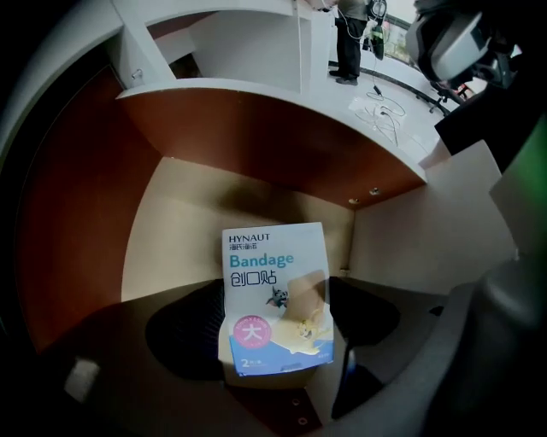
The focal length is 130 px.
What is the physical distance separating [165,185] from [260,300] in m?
0.161

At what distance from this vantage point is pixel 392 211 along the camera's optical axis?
0.112m

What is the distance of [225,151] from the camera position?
115mm

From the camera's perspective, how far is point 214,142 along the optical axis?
105 millimetres

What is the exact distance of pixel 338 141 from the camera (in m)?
0.079

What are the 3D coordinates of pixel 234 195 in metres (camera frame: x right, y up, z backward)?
(-0.046, 0.024, -0.140)

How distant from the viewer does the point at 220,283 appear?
7.3 centimetres

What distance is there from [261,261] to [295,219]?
0.250 feet

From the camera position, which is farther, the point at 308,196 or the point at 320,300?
the point at 308,196

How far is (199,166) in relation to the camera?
0.137 meters

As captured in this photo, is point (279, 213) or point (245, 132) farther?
point (279, 213)

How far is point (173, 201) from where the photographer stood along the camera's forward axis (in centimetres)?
12.3

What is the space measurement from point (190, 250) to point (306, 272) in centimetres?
11.5

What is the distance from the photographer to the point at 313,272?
8.9 centimetres

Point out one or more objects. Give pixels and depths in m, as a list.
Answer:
- open drawer [170, 230]: 0.117 m
- bandage box [274, 274]: 0.085 m

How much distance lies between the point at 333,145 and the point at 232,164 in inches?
4.03

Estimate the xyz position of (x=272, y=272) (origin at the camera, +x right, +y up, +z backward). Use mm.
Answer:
(-2, -39, -86)

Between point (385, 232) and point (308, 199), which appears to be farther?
point (308, 199)
